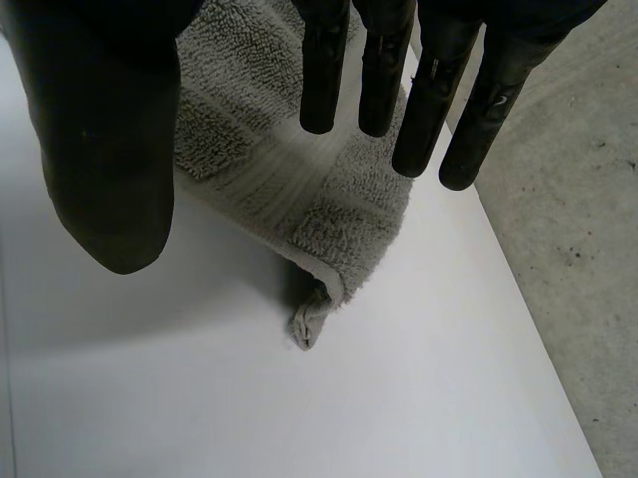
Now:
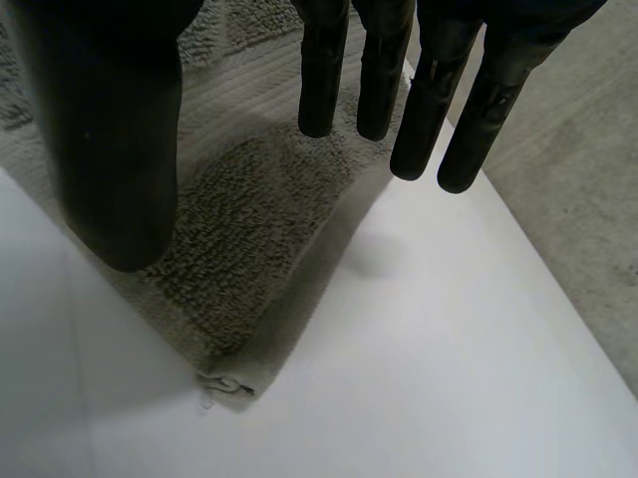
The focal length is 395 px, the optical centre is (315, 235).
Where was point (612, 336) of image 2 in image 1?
[544, 309]
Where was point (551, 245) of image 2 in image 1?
[506, 221]
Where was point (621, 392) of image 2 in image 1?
[541, 359]
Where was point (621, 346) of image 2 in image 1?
[550, 319]
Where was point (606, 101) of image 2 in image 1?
[579, 86]
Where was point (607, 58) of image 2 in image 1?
[588, 43]
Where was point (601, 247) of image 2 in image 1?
[549, 227]
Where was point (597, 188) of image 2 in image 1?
[556, 171]
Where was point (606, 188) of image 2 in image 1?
[564, 172]
